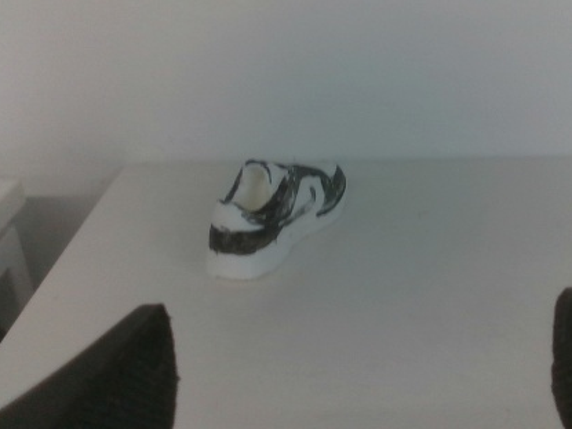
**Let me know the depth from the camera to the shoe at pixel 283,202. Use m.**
0.484 metres

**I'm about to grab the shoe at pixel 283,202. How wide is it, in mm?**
81 millimetres

